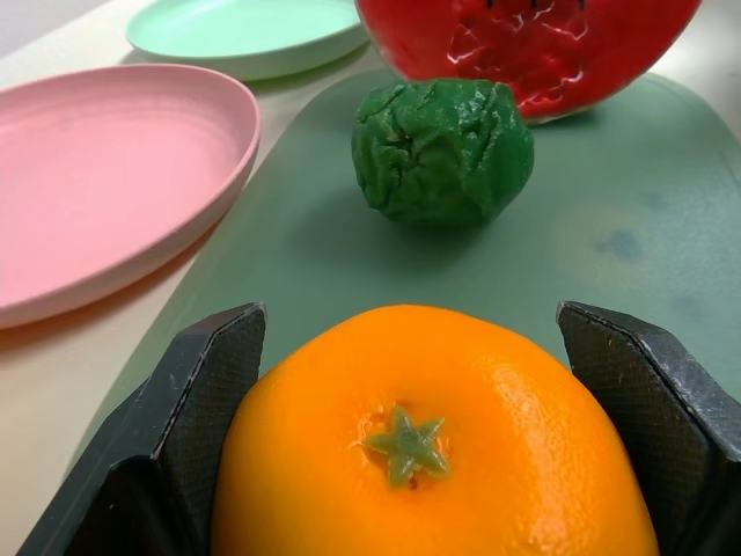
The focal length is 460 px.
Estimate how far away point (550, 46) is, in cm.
19.8
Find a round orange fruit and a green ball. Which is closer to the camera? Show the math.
Round orange fruit: at (420, 431), depth: about 6.6 cm
Green ball: at (441, 145), depth: about 13.6 cm
Comparison: 6.6 < 13.6
Closer: round orange fruit
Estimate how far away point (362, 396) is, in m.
0.071
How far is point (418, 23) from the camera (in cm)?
19.9
